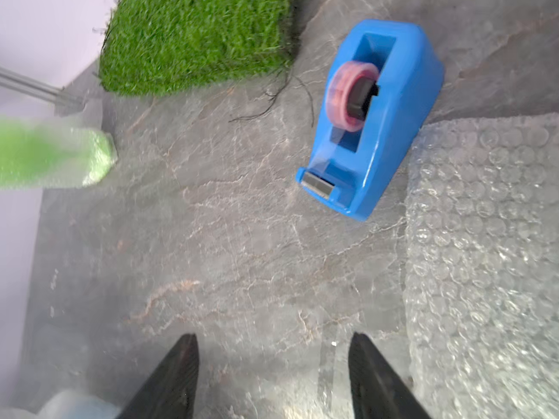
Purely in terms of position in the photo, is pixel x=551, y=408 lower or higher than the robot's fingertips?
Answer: lower
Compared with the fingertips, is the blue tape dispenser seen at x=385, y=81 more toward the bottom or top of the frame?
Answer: top
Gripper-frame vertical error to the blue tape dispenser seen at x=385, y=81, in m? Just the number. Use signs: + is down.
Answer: -0.06
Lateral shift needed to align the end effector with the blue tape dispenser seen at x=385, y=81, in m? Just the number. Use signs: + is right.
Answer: 0.07
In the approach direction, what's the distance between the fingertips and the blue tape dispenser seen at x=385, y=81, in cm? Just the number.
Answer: 12
